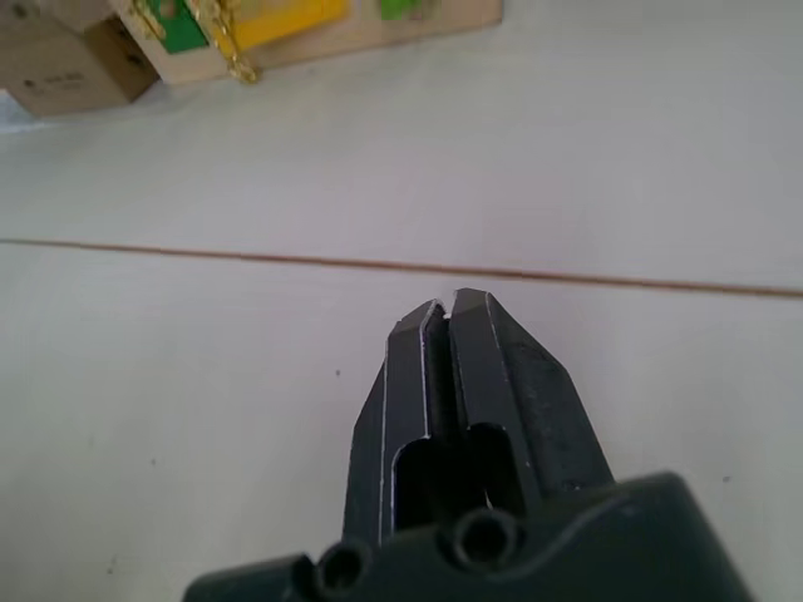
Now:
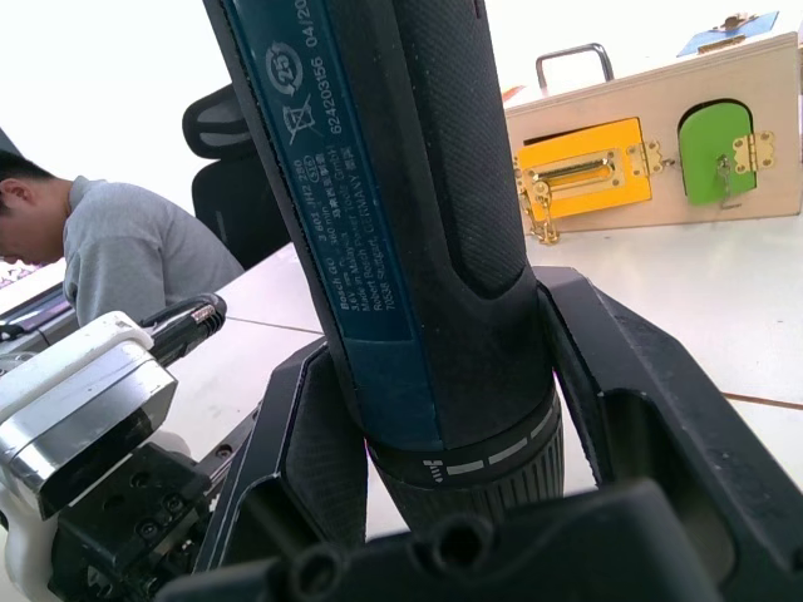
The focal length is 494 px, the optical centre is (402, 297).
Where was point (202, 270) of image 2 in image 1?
out of view
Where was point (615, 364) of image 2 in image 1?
on the gripper
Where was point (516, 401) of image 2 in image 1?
moved
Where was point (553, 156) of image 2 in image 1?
out of view
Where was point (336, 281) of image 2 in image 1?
moved
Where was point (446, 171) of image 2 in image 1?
moved
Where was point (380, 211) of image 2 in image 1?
moved
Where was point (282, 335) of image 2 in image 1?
out of view
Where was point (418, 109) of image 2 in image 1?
moved
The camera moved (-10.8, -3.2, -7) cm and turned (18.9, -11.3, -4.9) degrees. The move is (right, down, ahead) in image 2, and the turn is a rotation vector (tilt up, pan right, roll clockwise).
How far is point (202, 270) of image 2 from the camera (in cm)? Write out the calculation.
In image 1: out of view, so can't triangulate
Estimated depth ≈ 91.7 cm
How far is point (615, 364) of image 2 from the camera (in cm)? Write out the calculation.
In image 1: it moves with the camera, so can't triangulate
Estimated depth ≈ 6.0 cm
